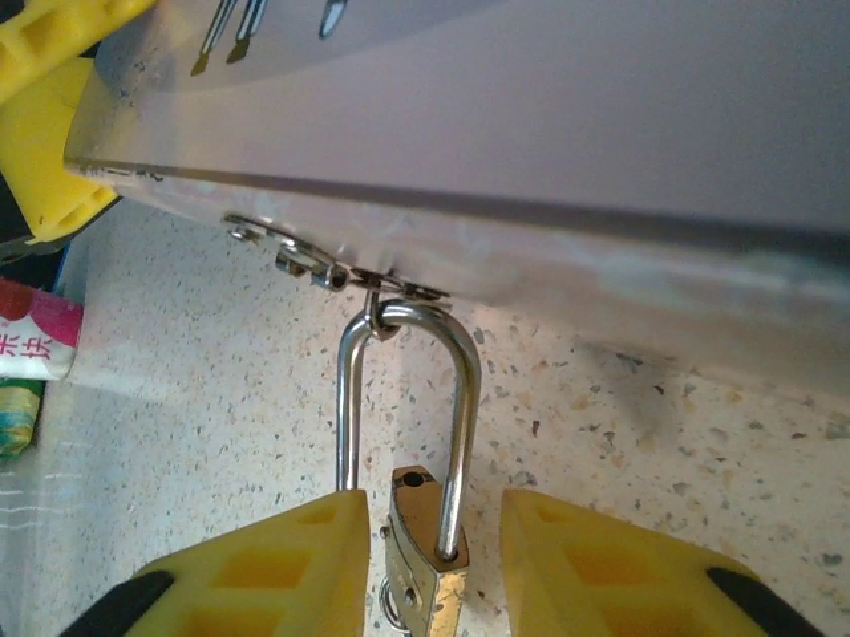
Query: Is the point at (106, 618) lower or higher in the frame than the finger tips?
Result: lower
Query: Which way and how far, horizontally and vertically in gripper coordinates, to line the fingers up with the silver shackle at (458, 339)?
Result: 0.4 cm right; 3.0 cm up
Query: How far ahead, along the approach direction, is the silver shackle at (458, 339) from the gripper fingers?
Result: 1.1 cm
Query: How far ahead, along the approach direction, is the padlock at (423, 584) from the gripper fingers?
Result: 0.5 cm
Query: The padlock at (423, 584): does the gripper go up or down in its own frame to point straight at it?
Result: down
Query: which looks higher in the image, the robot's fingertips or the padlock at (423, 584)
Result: the robot's fingertips
